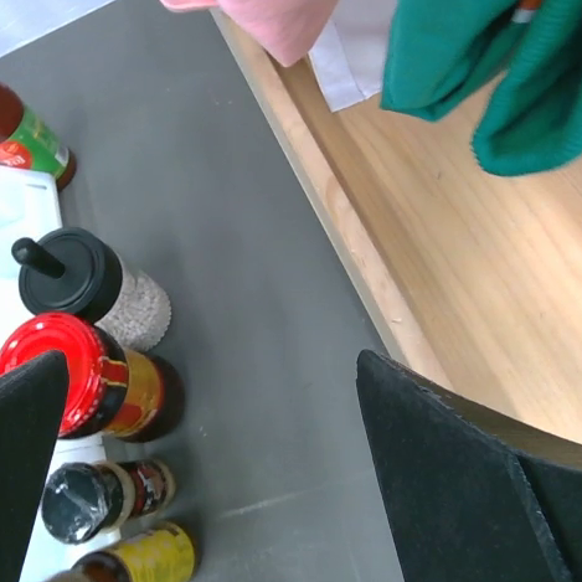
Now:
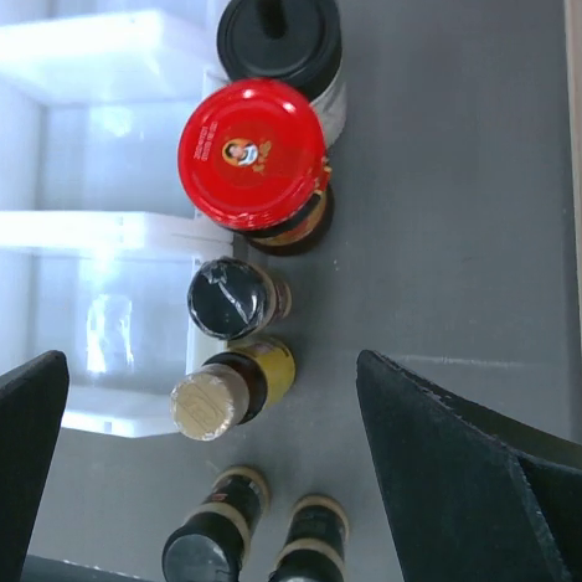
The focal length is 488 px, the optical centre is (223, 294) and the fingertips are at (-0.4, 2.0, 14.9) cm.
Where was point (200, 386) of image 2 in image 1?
out of view
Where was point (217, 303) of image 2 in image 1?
[67, 510]
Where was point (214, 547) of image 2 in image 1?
out of view
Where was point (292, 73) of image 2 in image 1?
[78, 298]
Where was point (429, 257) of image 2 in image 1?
[276, 395]
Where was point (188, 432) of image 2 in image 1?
out of view
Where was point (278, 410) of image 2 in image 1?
out of view
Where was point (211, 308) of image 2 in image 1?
[63, 516]
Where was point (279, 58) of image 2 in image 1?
[67, 290]
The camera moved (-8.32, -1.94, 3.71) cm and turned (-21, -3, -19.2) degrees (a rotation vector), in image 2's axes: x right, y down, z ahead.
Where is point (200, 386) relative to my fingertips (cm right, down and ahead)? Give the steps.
Same point in image 1: out of view, so can't triangulate
Depth by eye ≈ 19.6 cm
Right of the camera = (x − centre x) × depth / focal length = (200 − 223) × 19.6 / 488 = -0.9 cm
Down from the camera = (y − centre y) × depth / focal length = (386 − 294) × 19.6 / 488 = 3.7 cm
Offset = (right, down, depth) − fingertips = (-0.9, 3.7, 19.6) − (-0.4, 2.0, 14.9) = (-0.5, 1.7, 4.7) cm
Is that point where the fingertips would close? no
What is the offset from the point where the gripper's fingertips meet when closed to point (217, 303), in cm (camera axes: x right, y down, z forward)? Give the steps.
Same point in image 1: (67, 510)
Lens distortion: small
Corrected for the turn = (67, 510) rotated by (21, 3, 19.2) degrees = (75, 267)
Disparity in x = 75 − 217 = -142 px
Pixels from centre = 75 − 223 = -148 px
Depth = (focal length × move right − pixels from centre × move ahead) / disparity = (488 × (-8.32) − (-148) × 3.71) / (-142) = (-4060.16 − (-549.08)) / (-142) = -3511.08 / (-142) = 24.7 cm
Right of the camera = (x − centre x) × depth / focal length = (217 − 223) × 24.7 / 488 = -0.3 cm
Down from the camera = (y − centre y) × depth / focal length = (303 − 294) × 24.7 / 488 = 0.5 cm
Offset = (right, down, depth) − fingertips = (-0.3, 0.5, 24.7) − (-0.4, 2.0, 14.9) = (0.1, -1.5, 9.8) cm
Is that point where the fingertips would close? no
